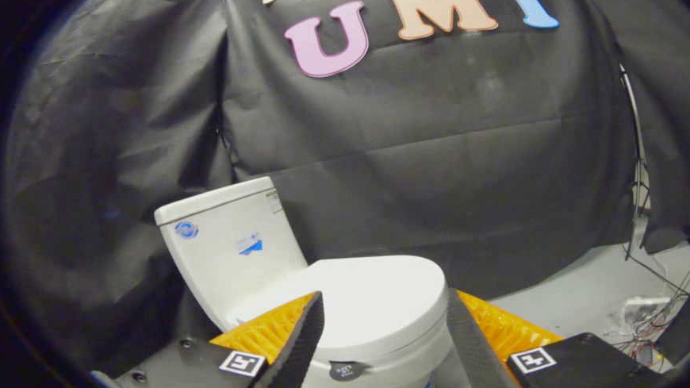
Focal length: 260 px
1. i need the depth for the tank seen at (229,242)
56cm
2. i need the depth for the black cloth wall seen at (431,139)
71cm
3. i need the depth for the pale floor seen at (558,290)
61cm
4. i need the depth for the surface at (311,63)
78cm
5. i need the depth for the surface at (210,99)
85cm
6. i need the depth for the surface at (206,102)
83cm
